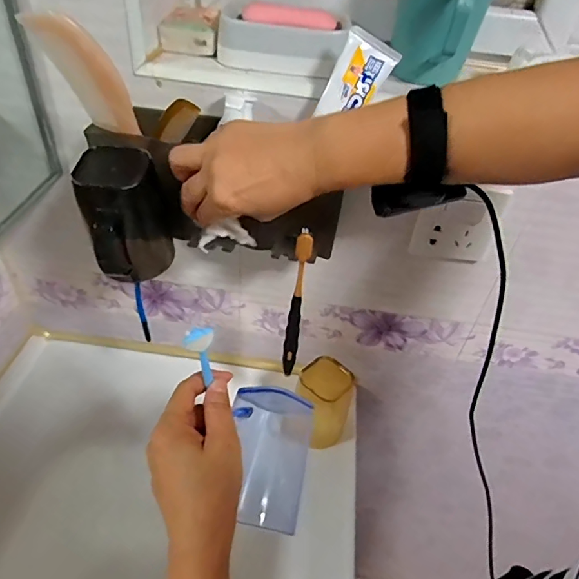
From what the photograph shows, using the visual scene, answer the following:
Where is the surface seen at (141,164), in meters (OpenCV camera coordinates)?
(-0.119, -0.101, 0.377)

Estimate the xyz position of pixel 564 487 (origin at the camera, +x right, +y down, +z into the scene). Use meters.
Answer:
(0.479, 0.344, 0.789)

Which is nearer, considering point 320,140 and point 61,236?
point 320,140

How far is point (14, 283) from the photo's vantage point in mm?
612

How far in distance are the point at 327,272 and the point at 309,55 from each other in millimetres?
231

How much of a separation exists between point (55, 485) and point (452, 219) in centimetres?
53.9

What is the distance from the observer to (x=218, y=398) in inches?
13.39

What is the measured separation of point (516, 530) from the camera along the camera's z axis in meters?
0.923

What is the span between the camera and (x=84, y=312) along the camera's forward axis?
2.102 ft

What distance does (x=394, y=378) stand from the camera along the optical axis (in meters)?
0.664

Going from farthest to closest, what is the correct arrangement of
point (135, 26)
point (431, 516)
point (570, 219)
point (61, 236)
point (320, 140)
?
point (431, 516)
point (61, 236)
point (570, 219)
point (135, 26)
point (320, 140)

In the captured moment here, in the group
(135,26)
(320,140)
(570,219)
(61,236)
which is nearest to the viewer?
(320,140)

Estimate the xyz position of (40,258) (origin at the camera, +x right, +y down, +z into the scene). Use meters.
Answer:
(-0.312, -0.039, 0.584)

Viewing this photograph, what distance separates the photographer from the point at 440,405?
69.1 centimetres

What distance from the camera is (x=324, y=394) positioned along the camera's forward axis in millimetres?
525

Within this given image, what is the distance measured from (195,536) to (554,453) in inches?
26.87

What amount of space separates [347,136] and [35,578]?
1.791 ft

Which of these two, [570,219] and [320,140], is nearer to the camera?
[320,140]

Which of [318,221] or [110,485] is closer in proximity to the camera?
[318,221]

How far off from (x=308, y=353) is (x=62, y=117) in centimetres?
40.2

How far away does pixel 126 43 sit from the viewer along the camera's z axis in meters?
0.410

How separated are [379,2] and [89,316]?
0.524 meters

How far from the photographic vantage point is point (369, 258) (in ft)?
1.735
